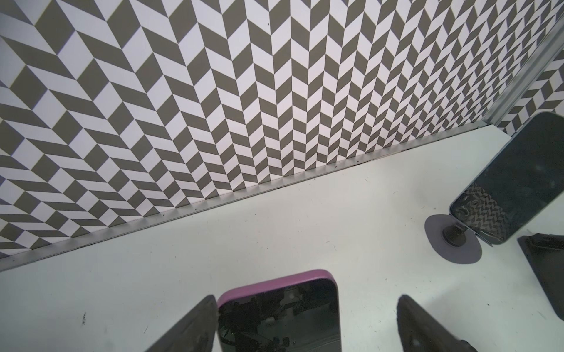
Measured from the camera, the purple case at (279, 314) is 11.8 cm away.
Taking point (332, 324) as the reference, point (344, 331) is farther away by 11.9 cm.
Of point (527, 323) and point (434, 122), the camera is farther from point (434, 122).
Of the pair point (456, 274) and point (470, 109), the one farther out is point (470, 109).
